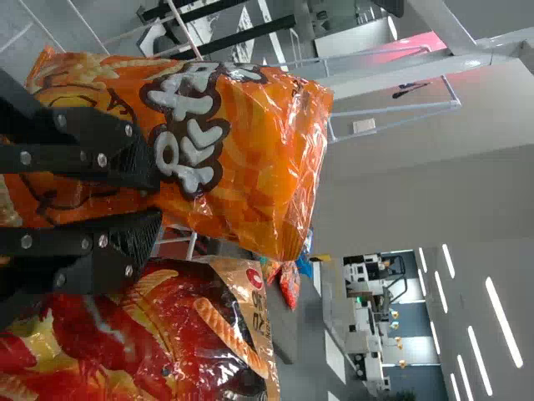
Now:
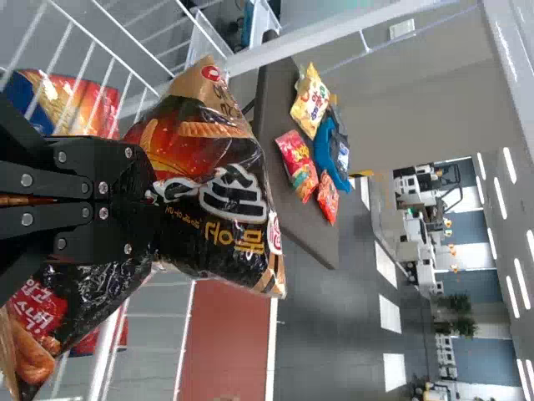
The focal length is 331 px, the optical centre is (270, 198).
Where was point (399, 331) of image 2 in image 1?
out of view
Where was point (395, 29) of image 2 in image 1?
[358, 125]
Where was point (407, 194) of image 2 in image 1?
[356, 282]
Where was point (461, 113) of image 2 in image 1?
[417, 206]
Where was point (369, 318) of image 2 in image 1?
out of view
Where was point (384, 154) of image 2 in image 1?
[343, 240]
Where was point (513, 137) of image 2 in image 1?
[462, 233]
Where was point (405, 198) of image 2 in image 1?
[354, 286]
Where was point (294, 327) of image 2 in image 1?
out of view
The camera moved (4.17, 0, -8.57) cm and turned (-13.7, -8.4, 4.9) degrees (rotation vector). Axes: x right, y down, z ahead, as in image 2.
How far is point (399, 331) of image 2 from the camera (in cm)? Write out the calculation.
Same point in image 1: out of view, so can't triangulate
Depth ≈ 624.7 cm
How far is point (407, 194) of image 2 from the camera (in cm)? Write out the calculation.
Same point in image 1: (356, 282)
Lens distortion: small
Corrected for the turn = (356, 282) rotated by (13.7, 8.4, -4.9) degrees = (411, 193)
Shift in x = 411 - 407 = 4 px, too small to triangulate
Depth ≈ 795.6 cm
